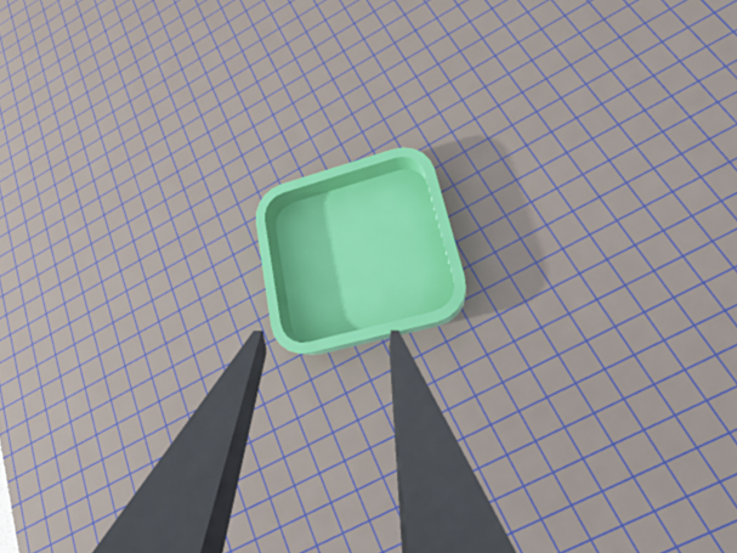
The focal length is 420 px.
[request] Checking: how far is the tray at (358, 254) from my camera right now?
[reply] about 219 millimeters
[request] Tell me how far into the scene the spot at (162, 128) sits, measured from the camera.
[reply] about 273 millimeters
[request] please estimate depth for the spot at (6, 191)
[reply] about 291 millimeters
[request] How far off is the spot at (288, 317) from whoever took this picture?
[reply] about 218 millimeters
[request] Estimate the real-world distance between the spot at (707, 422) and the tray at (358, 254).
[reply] about 167 millimeters
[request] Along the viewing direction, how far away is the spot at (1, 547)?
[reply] about 1179 millimeters
